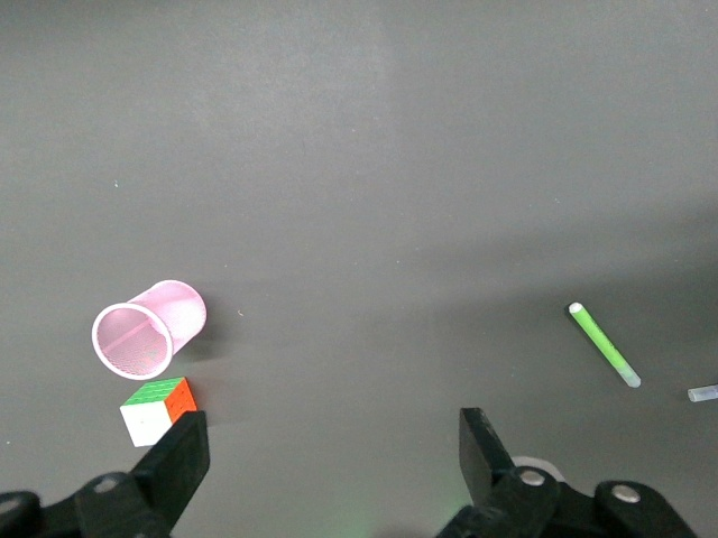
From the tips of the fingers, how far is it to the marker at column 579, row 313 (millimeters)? 426 millimeters in a straight line.
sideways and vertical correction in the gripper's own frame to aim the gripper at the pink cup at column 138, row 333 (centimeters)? Go 26 centimeters left and 4 centimeters down.
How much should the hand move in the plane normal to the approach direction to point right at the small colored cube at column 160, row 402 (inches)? Go 9 inches left and 5 inches down.
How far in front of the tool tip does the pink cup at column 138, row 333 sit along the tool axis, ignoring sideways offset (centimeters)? 36 centimeters or so.
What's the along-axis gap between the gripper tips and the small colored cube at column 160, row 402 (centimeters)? 35 centimeters more.
